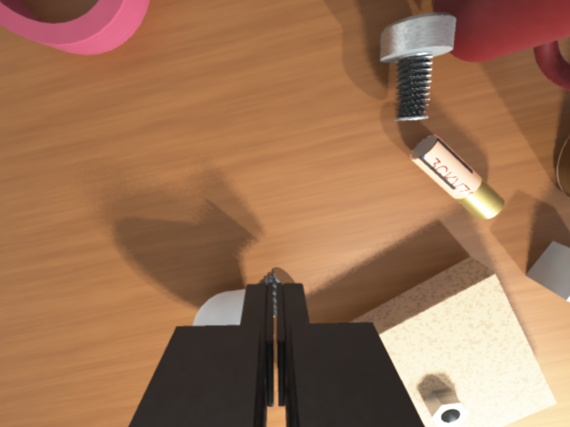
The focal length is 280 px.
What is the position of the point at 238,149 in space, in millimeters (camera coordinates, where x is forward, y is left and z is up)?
(194, 33, 45)

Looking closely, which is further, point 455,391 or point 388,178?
point 455,391

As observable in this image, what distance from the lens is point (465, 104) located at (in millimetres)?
190

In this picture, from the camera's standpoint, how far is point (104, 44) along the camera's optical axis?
0.531 ft

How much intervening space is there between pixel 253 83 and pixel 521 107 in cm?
18.4

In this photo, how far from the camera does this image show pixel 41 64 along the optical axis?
0.17m

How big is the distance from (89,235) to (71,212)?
0.02m

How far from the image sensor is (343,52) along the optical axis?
6.99 inches

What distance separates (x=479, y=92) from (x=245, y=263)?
8.13 inches

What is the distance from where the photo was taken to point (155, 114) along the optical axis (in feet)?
0.60

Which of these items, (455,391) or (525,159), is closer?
(525,159)

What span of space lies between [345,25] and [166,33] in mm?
111

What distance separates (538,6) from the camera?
11.7 cm

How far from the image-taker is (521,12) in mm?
124

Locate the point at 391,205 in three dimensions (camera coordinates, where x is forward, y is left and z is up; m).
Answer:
(0.211, -0.081, 0.006)

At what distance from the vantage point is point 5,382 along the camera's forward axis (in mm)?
250
